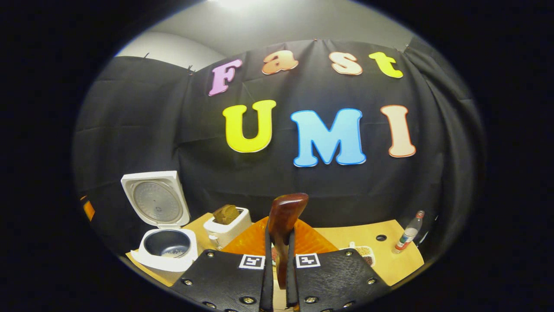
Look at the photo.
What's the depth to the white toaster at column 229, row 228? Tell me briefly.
41.4 centimeters.
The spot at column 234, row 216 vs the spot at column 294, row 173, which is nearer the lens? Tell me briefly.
The spot at column 234, row 216, I think.
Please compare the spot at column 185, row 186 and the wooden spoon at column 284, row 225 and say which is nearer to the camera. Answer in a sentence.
It looks like the wooden spoon at column 284, row 225 is nearer.
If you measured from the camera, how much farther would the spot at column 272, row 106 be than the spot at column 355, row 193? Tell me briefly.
10.7 centimeters farther.
